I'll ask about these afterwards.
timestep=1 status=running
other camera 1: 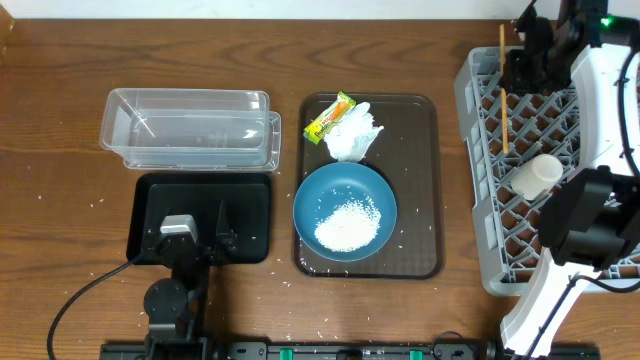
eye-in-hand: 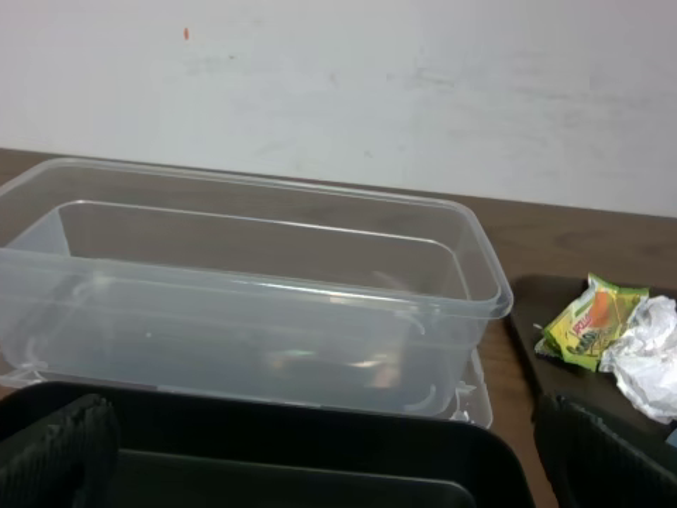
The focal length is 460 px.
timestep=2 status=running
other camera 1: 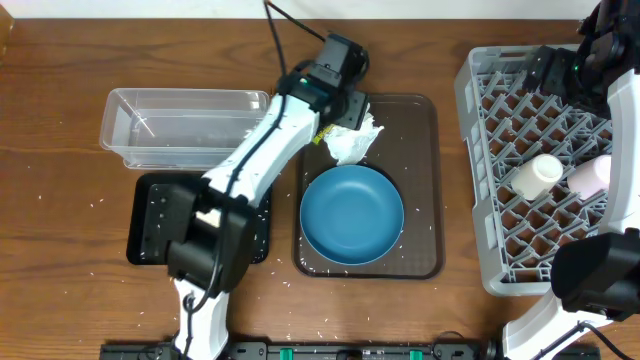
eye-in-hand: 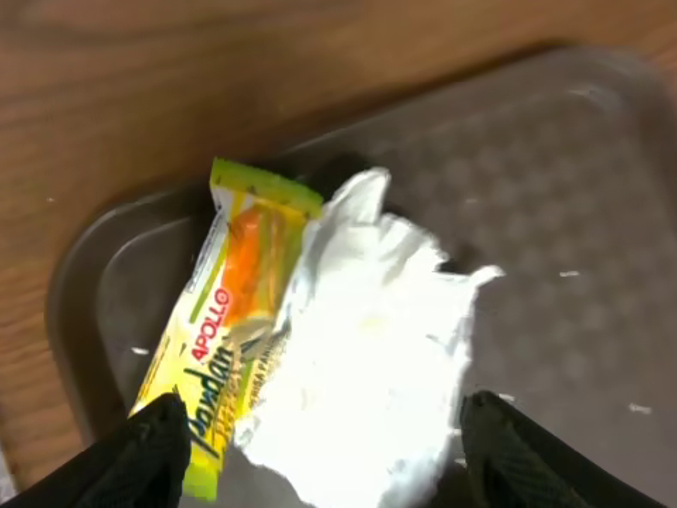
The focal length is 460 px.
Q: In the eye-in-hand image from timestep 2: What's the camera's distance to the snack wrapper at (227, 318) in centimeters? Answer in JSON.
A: {"value_cm": 19}
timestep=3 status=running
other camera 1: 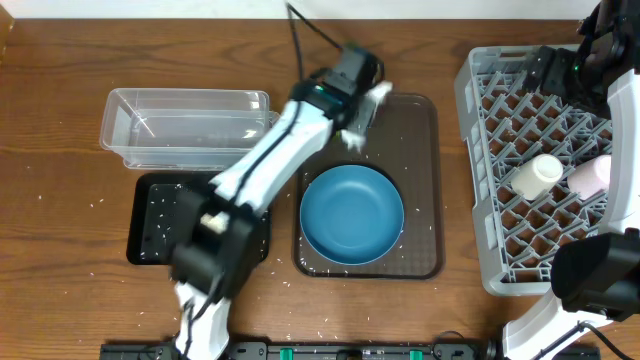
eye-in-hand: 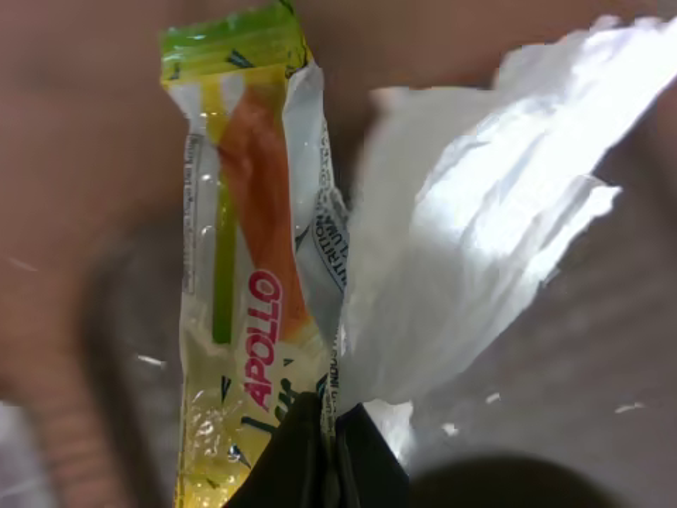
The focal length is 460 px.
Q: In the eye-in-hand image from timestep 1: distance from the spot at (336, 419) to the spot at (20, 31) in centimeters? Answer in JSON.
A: {"value_cm": 59}
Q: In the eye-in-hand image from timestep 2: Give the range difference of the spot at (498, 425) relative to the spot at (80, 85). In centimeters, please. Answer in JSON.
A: {"value_cm": -14}
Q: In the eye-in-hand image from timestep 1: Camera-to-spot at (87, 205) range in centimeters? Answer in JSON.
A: {"value_cm": 34}
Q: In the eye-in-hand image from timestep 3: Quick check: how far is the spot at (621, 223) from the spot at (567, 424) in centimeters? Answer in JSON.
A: {"value_cm": 10}
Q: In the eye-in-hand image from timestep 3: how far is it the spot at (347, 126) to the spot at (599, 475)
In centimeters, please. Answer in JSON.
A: {"value_cm": 21}
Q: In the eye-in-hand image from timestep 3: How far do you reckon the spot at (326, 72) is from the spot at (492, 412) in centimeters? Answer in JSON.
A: {"value_cm": 19}
